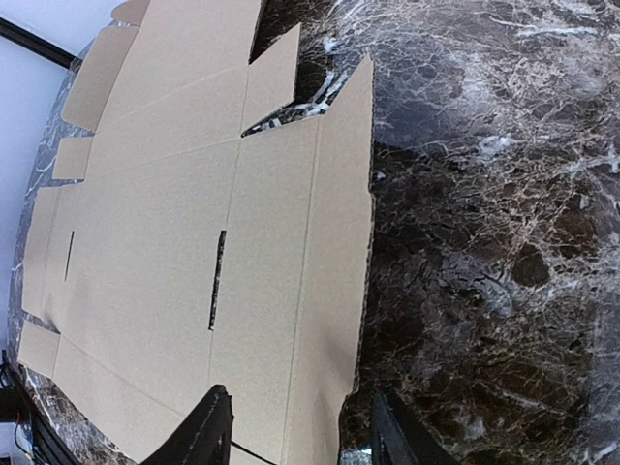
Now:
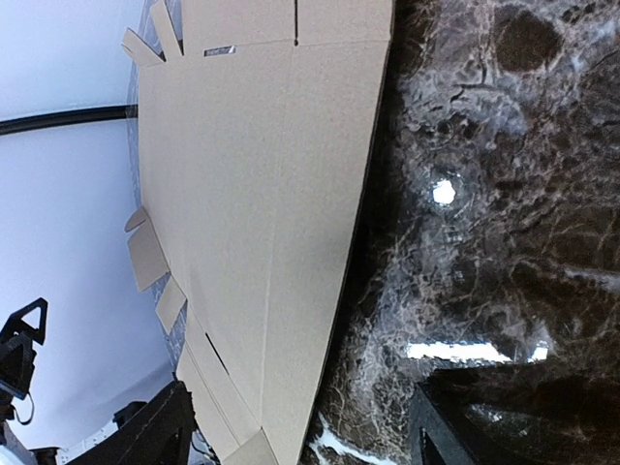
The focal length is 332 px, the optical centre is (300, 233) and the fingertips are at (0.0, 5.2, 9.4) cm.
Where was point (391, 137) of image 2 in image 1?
[422, 281]
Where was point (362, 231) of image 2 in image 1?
[368, 332]
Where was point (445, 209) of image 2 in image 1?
[442, 340]
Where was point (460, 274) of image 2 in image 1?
[437, 381]
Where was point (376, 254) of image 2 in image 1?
[373, 351]
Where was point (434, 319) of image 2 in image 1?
[406, 404]
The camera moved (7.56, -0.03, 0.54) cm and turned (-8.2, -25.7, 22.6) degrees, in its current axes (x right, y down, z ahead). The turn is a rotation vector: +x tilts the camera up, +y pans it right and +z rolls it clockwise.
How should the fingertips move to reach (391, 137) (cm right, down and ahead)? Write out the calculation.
In image 1: (422, 281)
Lens distortion: small
With the camera's turn undone = (422, 281) rotated by (8.2, 25.7, -22.6) degrees = (641, 137)
Parallax in x = 641 − 391 = 250 px
Pixels from centre = 641 − 300 = 341 px
Depth = (focal length × move right − pixels from centre × move ahead) / parallax = (332 × 7.56 − 341 × 0.54) / 250 = (2509.92 − 184.14) / 250 = 2325.78 / 250 = 9.3 cm
Right of the camera ≈ 2.7 cm
Down from the camera ≈ -2.8 cm
Offset = (right, down, depth) − fingertips = (2.7, -2.8, 9.3) − (0.0, 5.2, 9.4) = (2.7, -8.0, -0.1) cm
Is that point where the fingertips would close? no
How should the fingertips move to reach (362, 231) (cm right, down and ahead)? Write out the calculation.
In image 1: (368, 332)
Lens distortion: small
With the camera's turn undone = (368, 332) rotated by (8.2, 25.7, -22.6) degrees = (578, 226)
Parallax in x = 578 − 362 = 216 px
Pixels from centre = 578 − 300 = 278 px
Depth = (focal length × move right − pixels from centre × move ahead) / parallax = (332 × 7.56 − 278 × 0.54) / 216 = (2509.92 − 150.12) / 216 = 2359.8 / 216 = 10.9 cm
Right of the camera = (x − centre x) × depth / focal length = (362 − 300) × 10.9 / 332 = 2.0 cm
Down from the camera = (y − centre y) × depth / focal length = (231 − 233) × 10.9 / 332 = -0.1 cm
Offset = (right, down, depth) − fingertips = (2.0, -0.1, 10.9) − (0.0, 5.2, 9.4) = (2.0, -5.3, 1.5) cm
Is that point where the fingertips would close? no
